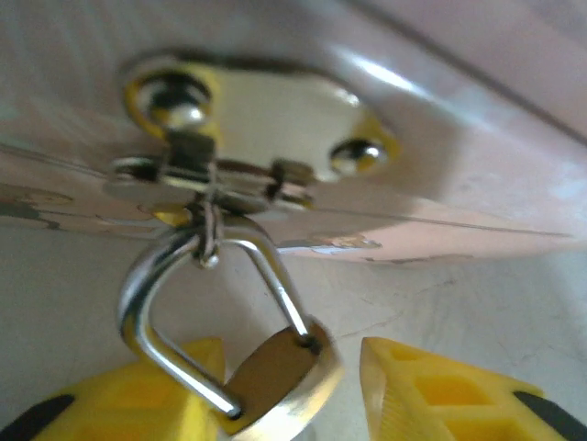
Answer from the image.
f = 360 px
Q: What's the distance to the spot at 567,366 from the camera position, in cm?
A: about 19.9 cm
Q: Say whether the spot at 50,356 is located less than 10 cm from the camera that shot this.
A: yes
Q: camera to the padlock at 272,381 distance pls
I need it in cm.
A: about 7.0 cm
Q: Depth reading at the spot at 342,340, in cm?
A: about 12.0 cm
Q: Could you check if the spot at 260,375 is closer to the camera than 10 cm?
A: yes
Q: Tell which is farther away: the spot at 242,322 or the spot at 570,320.
A: the spot at 570,320
